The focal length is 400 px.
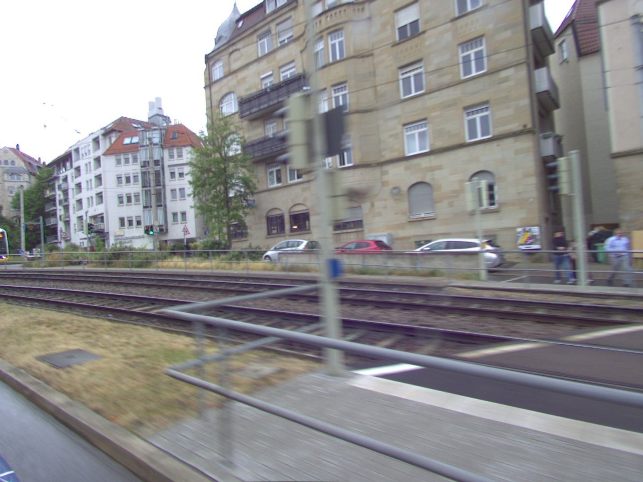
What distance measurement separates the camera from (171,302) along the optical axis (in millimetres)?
10150

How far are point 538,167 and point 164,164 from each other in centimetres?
4755

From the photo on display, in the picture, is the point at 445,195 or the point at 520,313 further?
the point at 445,195

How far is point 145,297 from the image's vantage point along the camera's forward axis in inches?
468

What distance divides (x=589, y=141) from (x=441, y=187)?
53.4 feet

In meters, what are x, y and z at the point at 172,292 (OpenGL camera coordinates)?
(-4.91, -1.65, -12.89)

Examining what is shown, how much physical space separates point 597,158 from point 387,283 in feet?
89.8

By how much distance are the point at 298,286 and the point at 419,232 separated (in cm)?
1271

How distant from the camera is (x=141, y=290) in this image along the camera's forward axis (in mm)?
14017

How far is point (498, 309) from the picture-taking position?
903cm

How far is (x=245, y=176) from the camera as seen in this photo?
1260 inches

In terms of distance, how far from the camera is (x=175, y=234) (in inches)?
2136

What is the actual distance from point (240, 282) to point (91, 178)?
5987 cm

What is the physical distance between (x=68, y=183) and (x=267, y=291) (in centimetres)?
7261

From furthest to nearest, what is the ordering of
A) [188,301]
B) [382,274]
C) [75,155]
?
1. [75,155]
2. [382,274]
3. [188,301]

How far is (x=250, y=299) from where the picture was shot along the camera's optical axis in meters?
11.1

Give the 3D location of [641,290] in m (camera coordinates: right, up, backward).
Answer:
(7.25, -1.09, -9.73)

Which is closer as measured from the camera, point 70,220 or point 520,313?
point 520,313

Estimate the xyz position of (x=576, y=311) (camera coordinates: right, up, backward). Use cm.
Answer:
(510, -138, -848)

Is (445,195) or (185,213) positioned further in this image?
(185,213)

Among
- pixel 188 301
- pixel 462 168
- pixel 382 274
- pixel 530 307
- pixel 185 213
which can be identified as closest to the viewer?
pixel 530 307

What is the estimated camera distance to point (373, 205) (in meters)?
25.1

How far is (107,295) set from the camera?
11.7 meters
